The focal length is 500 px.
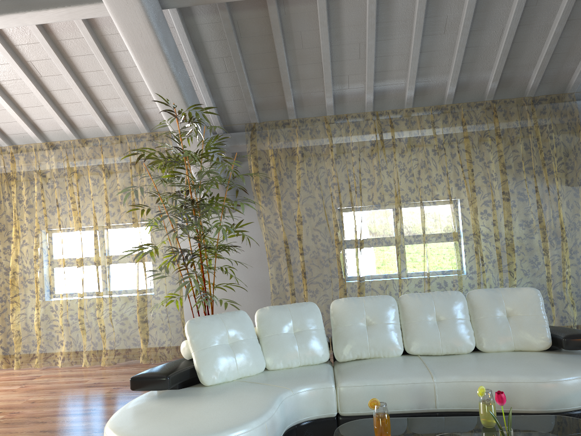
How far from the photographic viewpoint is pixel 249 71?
5.08 m

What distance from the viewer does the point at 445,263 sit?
10.6 meters

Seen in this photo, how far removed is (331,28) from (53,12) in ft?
7.79

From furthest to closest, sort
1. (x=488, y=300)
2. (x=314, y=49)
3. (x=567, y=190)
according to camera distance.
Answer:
(x=567, y=190)
(x=314, y=49)
(x=488, y=300)

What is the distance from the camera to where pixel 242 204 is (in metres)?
4.16

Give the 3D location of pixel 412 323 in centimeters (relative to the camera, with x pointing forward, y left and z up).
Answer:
(346, -84, -73)

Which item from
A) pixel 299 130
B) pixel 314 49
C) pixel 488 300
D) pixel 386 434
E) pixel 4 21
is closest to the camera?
pixel 386 434

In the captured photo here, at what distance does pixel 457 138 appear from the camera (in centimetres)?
1092

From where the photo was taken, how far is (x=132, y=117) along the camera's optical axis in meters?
5.56

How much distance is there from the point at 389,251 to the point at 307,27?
7.00 m

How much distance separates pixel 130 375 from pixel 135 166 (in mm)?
9002

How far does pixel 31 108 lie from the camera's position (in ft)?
18.0

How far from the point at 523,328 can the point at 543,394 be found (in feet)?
1.96

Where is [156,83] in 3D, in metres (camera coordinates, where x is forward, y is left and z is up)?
(4.40, 1.17, 1.17)

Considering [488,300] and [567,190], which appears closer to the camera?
[488,300]

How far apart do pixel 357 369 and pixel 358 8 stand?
3.09 meters

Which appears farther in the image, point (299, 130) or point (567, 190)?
point (299, 130)

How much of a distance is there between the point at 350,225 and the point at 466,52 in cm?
684

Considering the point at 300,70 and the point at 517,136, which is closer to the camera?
the point at 300,70

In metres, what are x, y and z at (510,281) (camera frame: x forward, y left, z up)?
(13.64, -5.96, -1.73)

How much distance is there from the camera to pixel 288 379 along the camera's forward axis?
3.11 m

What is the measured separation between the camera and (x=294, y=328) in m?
3.48

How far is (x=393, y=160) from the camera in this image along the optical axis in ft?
35.7
